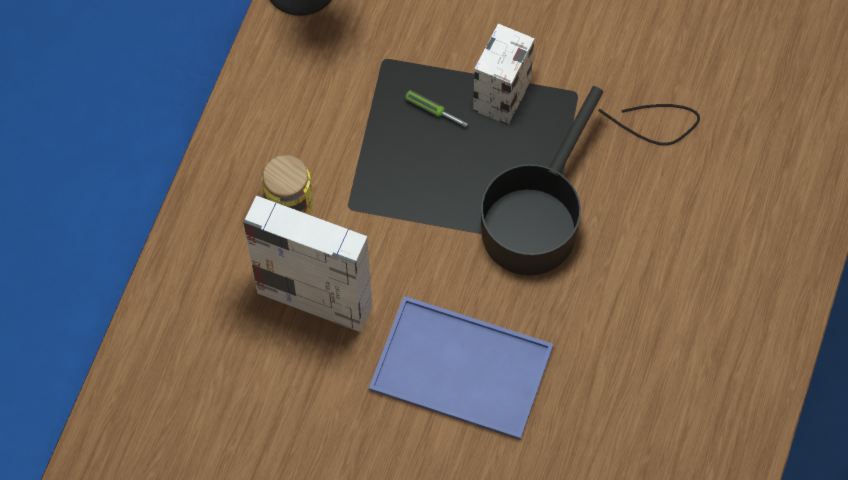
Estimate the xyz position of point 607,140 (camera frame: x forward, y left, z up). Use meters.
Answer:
(3.786, -0.326, 0.177)

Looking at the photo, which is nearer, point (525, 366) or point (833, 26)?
point (525, 366)

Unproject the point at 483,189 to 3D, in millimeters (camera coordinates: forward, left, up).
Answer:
(3748, -105, 89)

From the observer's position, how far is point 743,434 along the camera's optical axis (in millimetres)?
3563

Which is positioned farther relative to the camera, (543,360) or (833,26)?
(833,26)

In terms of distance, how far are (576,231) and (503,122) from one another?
0.28 m

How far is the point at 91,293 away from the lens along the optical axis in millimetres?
4632

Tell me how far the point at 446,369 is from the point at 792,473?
1.15 meters

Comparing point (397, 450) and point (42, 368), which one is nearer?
point (397, 450)

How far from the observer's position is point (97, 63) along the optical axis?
4862 mm

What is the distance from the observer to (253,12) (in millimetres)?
3895

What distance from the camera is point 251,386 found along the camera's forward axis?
360.2 centimetres

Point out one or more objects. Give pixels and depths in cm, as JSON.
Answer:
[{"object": "jar", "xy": [288, 183], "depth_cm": 362.4}, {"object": "box", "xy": [309, 263], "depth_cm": 344.5}]

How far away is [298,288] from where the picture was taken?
3568 mm

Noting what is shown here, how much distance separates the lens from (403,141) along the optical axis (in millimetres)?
3786

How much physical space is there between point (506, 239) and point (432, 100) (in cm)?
30.3

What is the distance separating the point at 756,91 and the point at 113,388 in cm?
125.4

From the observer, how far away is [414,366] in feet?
11.85
